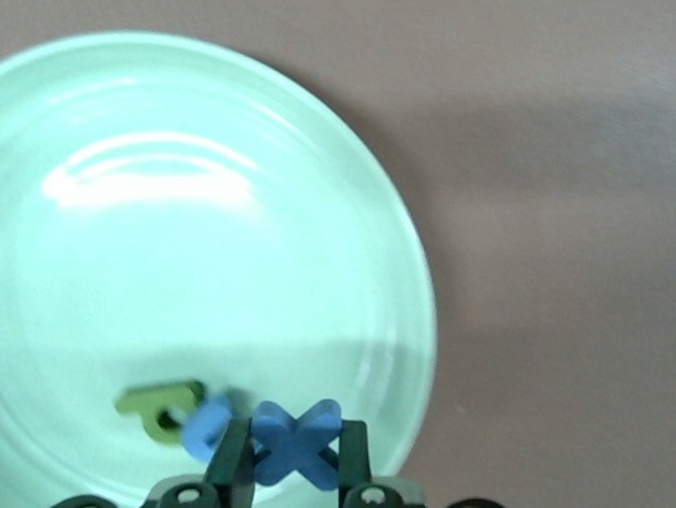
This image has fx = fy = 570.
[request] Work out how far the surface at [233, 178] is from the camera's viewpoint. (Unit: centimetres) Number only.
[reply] 20.7
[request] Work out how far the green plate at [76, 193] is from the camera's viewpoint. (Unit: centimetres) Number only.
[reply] 21.0
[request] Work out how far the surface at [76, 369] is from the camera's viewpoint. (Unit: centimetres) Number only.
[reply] 22.3
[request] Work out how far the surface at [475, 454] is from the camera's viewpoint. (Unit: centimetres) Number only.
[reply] 22.6
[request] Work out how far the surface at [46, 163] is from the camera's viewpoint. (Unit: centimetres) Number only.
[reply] 20.5
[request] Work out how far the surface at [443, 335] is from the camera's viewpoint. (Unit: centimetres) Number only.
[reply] 21.8
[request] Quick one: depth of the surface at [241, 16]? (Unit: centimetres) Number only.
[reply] 20.0
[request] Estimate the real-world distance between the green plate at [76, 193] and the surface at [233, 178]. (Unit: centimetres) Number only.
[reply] 6.0
